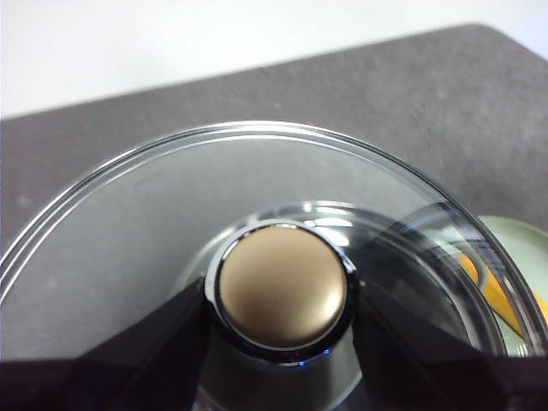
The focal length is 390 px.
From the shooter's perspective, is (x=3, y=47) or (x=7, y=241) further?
(x=3, y=47)

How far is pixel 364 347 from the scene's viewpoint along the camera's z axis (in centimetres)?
10.9

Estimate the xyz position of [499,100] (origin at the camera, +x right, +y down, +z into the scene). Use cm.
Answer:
(40.2, -19.4, 71.7)

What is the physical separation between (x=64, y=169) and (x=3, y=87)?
0.16 meters

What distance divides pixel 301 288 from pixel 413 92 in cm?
70.7

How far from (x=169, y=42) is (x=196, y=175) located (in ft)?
1.78

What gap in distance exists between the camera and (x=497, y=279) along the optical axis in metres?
0.16

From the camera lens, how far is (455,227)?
0.17 metres

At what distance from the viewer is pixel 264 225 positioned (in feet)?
0.36

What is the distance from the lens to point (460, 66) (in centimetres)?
79.2

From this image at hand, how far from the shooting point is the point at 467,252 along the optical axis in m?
0.17

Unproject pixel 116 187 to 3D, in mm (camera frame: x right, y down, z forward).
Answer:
(-74, -8, 176)

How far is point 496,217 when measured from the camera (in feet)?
1.75

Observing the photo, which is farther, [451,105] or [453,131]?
[451,105]

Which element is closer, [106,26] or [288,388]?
[288,388]

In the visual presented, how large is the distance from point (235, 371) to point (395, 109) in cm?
65.5

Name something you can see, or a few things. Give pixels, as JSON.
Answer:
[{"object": "glass lid", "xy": [128, 215]}]

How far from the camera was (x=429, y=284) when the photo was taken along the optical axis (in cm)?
16.7
